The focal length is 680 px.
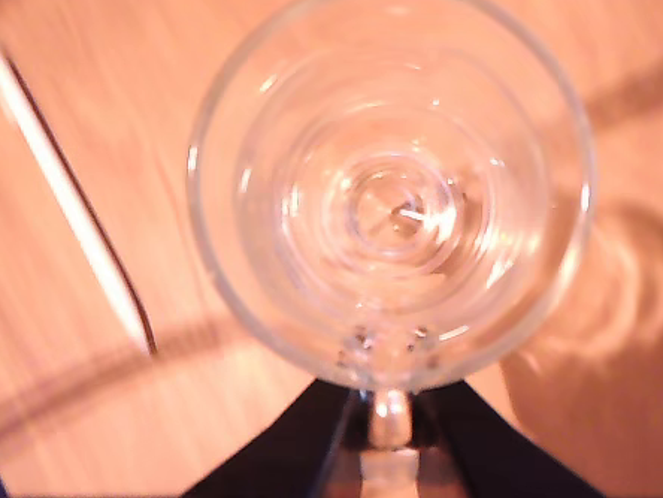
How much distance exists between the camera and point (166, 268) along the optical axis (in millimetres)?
285

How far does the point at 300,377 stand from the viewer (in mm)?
266

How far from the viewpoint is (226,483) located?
8.4cm

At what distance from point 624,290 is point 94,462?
0.213 metres

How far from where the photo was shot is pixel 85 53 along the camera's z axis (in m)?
0.307

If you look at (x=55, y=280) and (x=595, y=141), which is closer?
(x=595, y=141)

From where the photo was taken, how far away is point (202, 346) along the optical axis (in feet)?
0.907

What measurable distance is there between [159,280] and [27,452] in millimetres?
83

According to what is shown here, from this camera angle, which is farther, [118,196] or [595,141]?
[118,196]

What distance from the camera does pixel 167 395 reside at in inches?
10.84

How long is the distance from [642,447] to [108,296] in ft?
0.699

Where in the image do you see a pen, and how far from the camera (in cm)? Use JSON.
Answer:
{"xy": [63, 195], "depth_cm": 29.7}

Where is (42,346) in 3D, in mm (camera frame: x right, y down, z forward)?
(-117, 39, 289)

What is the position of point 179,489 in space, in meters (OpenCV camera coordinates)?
(-0.057, 0.091, 0.268)

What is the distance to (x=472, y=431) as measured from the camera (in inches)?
3.71

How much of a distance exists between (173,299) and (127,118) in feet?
0.270

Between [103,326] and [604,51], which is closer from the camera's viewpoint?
[604,51]

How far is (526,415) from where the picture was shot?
0.248 m
